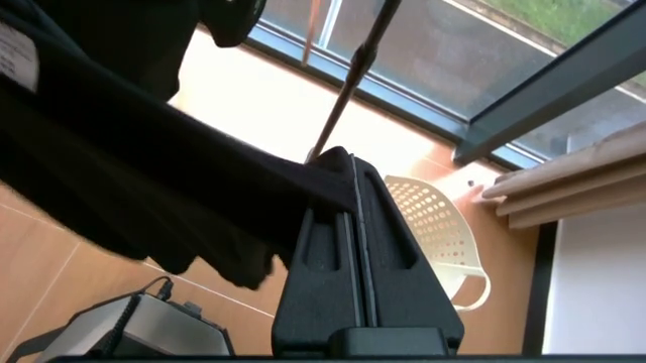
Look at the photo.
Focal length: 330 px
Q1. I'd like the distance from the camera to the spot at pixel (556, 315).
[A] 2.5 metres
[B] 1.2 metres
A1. B

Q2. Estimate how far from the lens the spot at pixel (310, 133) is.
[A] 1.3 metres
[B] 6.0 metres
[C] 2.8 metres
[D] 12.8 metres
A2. A

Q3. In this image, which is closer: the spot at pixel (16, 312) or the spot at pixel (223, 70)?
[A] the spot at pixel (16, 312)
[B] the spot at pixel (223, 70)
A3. A

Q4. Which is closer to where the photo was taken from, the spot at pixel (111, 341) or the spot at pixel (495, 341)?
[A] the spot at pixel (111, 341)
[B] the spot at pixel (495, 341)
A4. A

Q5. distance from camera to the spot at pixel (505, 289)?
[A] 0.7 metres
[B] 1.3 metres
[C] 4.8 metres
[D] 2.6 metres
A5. B

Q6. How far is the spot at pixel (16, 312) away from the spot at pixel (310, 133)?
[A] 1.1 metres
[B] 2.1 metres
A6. A

